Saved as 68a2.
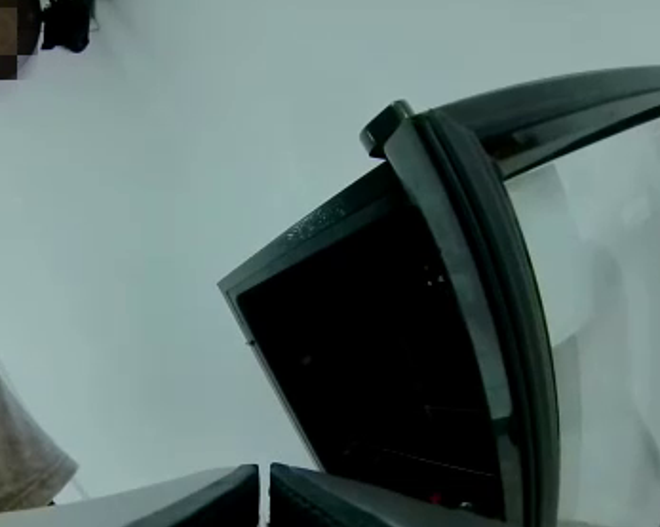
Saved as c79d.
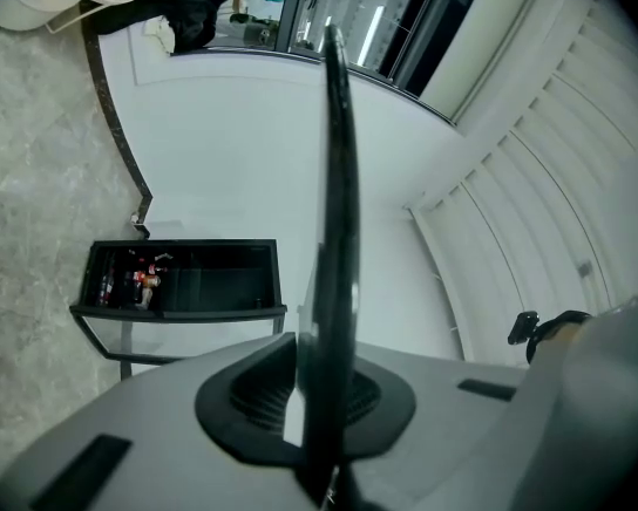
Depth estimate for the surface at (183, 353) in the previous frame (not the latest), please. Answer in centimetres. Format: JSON {"result_cm": 87.7}
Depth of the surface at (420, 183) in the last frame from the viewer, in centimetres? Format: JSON {"result_cm": 159.0}
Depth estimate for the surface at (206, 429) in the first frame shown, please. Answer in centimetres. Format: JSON {"result_cm": 84.7}
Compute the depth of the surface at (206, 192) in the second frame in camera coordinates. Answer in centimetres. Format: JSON {"result_cm": 118.8}
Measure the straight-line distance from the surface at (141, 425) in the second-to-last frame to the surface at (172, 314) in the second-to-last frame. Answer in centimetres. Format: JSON {"result_cm": 40.2}
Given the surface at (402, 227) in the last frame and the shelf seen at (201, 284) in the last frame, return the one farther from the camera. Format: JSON {"result": "surface at (402, 227) in the last frame"}
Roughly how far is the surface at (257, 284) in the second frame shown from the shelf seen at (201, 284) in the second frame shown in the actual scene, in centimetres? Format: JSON {"result_cm": 34.7}
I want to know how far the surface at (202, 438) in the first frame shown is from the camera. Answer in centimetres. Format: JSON {"result_cm": 82.9}
